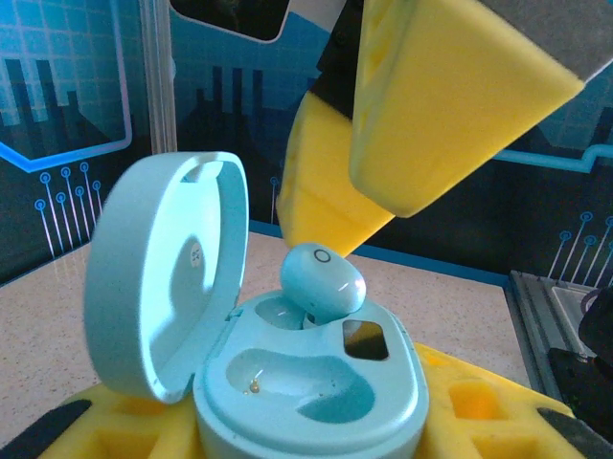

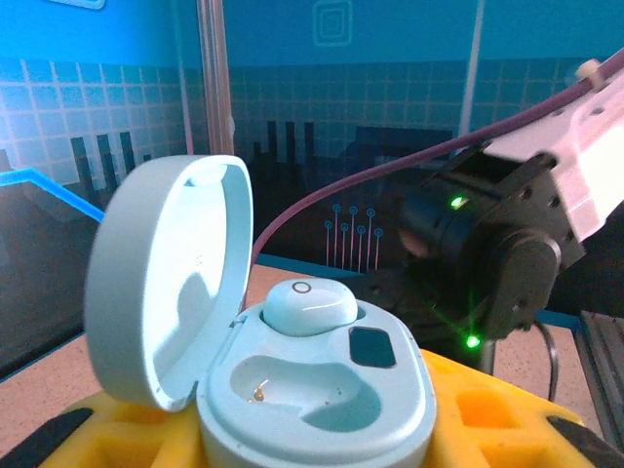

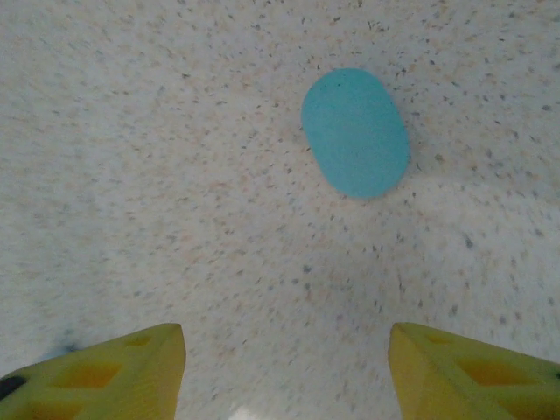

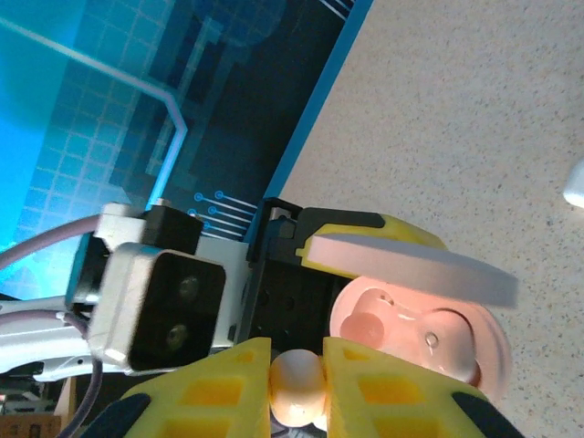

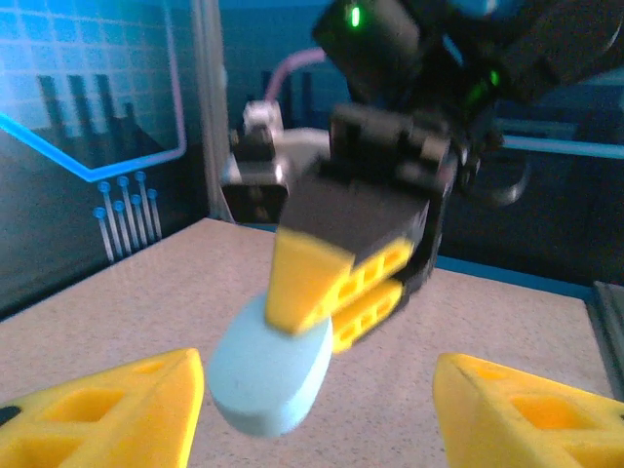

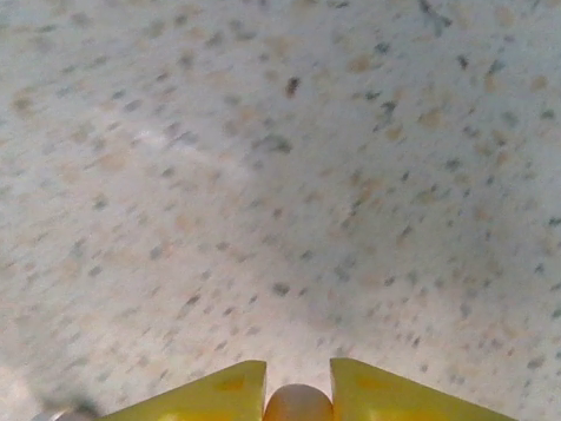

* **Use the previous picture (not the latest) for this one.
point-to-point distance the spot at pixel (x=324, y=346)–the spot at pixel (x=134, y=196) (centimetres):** 63.5
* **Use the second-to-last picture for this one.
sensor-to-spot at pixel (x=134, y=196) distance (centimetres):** 67.5
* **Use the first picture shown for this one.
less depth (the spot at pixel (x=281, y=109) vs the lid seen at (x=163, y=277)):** lid seen at (x=163, y=277)
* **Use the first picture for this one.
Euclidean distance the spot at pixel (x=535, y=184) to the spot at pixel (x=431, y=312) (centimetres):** 28.5
